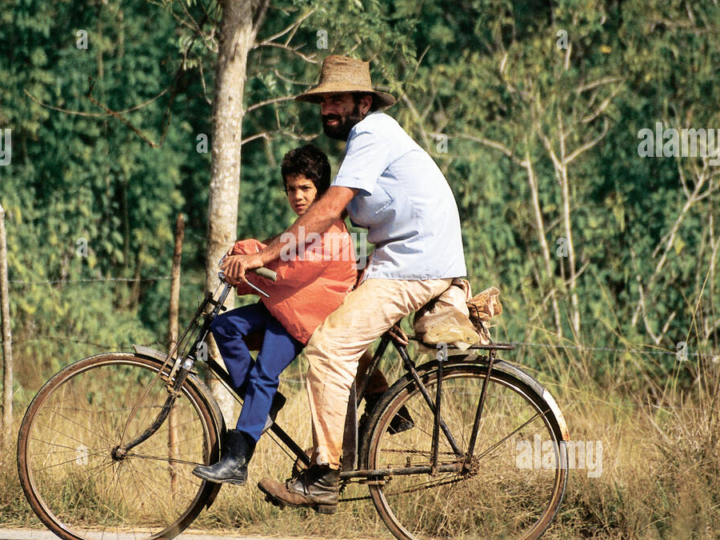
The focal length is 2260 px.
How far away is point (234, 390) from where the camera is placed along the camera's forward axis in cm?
1014

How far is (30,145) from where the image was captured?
85.3 feet

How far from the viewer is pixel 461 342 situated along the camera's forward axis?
982cm

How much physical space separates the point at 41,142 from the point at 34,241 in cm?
155

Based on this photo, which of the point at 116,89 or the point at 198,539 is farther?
the point at 116,89

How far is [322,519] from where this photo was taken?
11521 mm

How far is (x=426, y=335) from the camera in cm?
993

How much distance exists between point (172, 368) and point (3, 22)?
15.9 m

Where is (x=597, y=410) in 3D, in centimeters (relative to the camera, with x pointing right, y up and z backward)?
(150, -89, -1433)

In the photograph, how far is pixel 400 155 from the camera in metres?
9.76

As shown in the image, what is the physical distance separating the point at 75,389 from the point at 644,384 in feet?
25.9

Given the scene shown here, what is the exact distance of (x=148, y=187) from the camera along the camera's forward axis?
26.8m

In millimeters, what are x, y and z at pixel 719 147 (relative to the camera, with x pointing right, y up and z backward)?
(3273, 1114, -20674)

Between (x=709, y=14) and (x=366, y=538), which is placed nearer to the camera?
(x=366, y=538)

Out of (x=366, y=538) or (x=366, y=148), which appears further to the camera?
(x=366, y=538)

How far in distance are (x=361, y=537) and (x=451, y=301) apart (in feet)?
5.88

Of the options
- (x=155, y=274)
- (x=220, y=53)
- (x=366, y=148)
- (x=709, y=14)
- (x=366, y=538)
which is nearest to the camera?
(x=366, y=148)

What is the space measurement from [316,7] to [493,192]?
698 centimetres

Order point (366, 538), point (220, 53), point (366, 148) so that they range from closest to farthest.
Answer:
1. point (366, 148)
2. point (366, 538)
3. point (220, 53)

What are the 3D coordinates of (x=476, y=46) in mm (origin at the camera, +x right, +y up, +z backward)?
(1435, 2763, -27969)

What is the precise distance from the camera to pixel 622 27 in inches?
941

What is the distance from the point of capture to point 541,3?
27.9m

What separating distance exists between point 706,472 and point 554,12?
1351 cm
